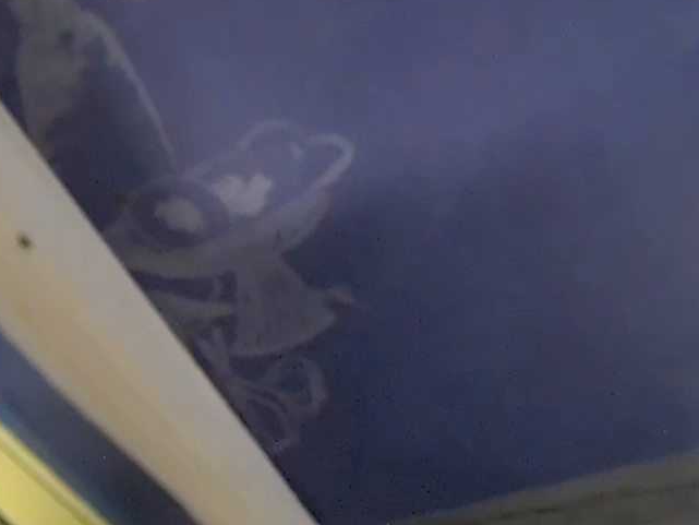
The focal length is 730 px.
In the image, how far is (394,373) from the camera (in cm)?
8.6

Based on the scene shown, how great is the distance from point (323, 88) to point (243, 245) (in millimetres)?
18

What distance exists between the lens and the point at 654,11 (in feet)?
0.24

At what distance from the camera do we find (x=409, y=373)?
0.282 feet

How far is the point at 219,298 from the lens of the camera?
0.282 ft

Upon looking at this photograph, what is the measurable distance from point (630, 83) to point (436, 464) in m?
0.04

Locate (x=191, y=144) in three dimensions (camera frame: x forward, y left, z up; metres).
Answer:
(0.083, 0.018, 0.012)

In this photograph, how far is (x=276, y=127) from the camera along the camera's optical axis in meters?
0.08

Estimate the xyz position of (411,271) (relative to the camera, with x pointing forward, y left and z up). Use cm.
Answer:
(8.3, -0.6, -0.1)

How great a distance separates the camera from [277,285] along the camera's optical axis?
85 mm

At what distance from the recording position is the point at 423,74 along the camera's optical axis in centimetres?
7.9

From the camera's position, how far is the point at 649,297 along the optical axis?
0.264 ft

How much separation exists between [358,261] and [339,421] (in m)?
0.02

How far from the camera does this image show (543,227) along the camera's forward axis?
0.08 metres

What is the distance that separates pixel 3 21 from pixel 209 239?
0.03 meters

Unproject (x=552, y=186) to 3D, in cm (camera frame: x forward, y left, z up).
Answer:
(7.9, -2.0, 0.7)
